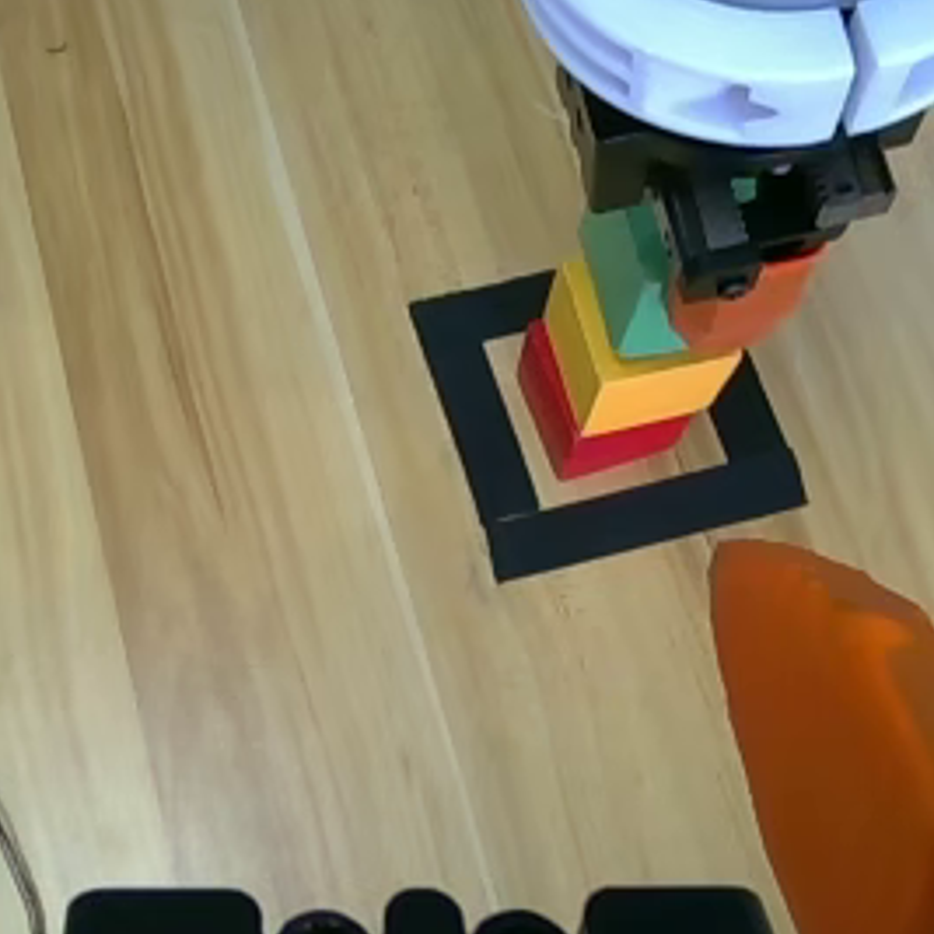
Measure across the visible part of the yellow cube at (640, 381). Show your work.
Actual size ≈ 4.8 cm
Opposite edges: (546, 327), (692, 411)
Size in the image = √((692 − 546)² + (411 − 327)²) = 168 px
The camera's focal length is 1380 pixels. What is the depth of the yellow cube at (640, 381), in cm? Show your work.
Distance = focal length × actual size ÷ size in the image = 1380 × 4.8 ÷ 168 = 39.4 cm
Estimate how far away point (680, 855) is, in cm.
40.3
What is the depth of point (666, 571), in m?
0.430
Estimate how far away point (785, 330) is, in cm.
45.1
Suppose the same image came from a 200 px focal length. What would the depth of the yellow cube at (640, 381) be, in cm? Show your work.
Distance = focal length × actual size ÷ size in the image = 200 × 4.8 ÷ 168 = 5.7 cm
